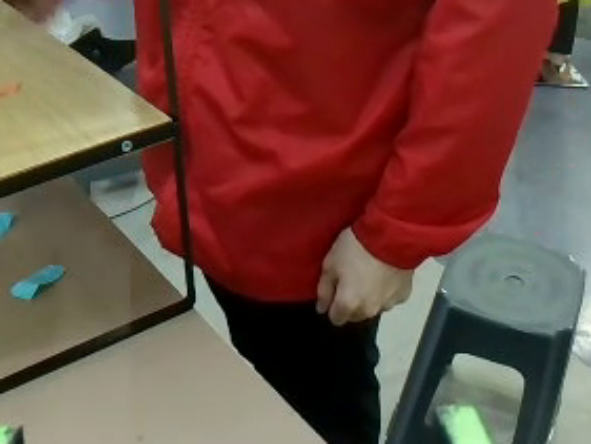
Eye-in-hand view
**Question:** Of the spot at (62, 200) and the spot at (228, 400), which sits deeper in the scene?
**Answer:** the spot at (62, 200)

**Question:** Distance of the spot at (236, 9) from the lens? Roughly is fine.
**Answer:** 0.56 m

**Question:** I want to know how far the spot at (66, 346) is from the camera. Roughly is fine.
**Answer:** 0.54 m

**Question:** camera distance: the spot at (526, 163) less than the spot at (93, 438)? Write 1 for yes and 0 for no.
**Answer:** 0

